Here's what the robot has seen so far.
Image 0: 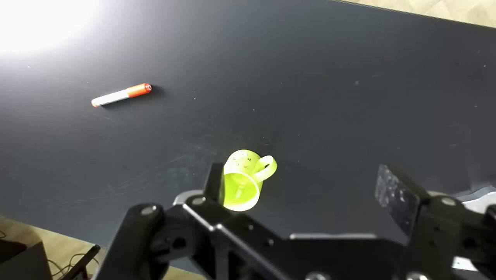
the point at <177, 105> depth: 583 mm
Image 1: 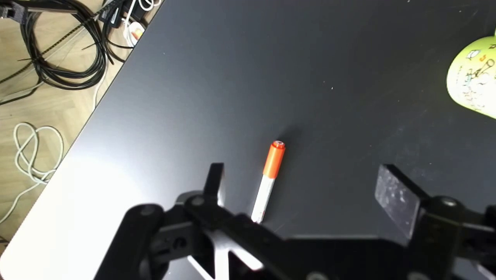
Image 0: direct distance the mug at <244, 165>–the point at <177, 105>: 188 mm
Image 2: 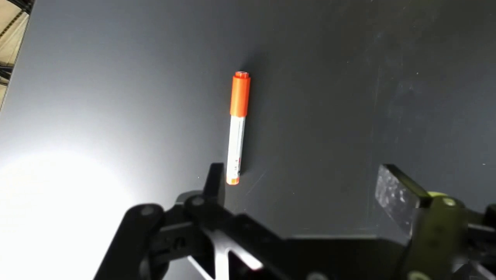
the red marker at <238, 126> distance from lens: 332 mm
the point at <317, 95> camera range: 341 mm
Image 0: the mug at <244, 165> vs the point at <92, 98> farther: The point at <92, 98>
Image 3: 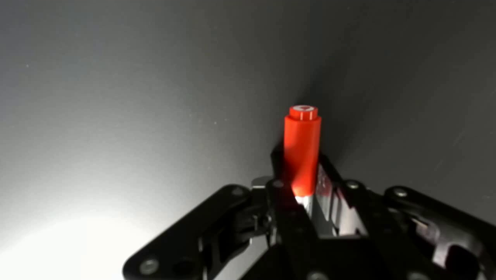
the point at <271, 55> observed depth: 150 mm
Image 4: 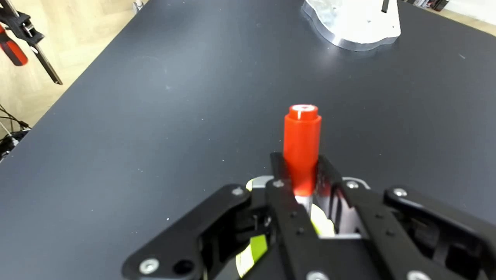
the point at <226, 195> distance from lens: 118 mm
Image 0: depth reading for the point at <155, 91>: 580 mm
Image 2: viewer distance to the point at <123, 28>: 294 mm
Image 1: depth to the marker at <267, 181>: 380 mm
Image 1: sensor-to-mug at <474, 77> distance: 299 mm
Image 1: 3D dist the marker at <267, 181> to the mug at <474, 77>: 257 mm
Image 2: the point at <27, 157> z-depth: 341 mm
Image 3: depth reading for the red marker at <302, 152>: 151 mm
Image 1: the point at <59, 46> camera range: 1101 mm
